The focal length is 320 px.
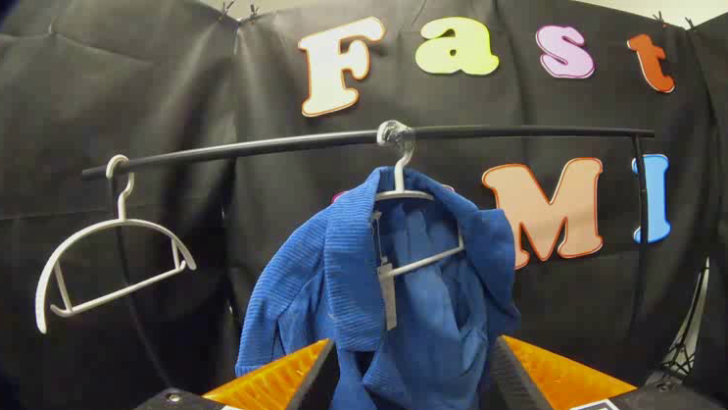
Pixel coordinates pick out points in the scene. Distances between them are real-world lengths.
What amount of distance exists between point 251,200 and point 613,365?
3.878 feet

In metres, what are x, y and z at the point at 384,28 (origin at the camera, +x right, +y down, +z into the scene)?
(0.039, -0.572, 0.768)

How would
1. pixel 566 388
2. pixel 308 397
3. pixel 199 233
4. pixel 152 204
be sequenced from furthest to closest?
pixel 199 233
pixel 152 204
pixel 308 397
pixel 566 388

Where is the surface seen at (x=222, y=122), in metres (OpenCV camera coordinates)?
(-0.405, -0.259, 0.795)

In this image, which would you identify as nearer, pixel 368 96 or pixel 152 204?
pixel 152 204

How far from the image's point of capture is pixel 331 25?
2.610ft

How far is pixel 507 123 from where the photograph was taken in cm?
71.9

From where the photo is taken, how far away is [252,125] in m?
0.821

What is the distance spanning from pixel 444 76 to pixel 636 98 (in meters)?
0.619

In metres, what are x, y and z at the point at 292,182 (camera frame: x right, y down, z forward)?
(-0.192, -0.066, 0.819)

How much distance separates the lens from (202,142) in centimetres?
73.7

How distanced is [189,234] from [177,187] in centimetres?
13.2

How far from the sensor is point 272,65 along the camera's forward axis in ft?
2.697

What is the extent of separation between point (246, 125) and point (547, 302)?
1.003 metres

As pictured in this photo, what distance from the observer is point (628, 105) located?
640mm

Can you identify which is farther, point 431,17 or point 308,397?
point 431,17

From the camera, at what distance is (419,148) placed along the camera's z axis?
0.757 meters

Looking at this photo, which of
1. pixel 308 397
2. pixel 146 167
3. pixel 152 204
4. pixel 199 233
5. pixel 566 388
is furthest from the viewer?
pixel 199 233

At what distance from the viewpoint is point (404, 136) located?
34.5cm

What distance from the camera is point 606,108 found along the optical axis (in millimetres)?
667

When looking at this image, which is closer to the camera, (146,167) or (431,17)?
(146,167)

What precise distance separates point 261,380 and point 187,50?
3.033ft

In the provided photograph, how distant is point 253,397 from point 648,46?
127.4 centimetres
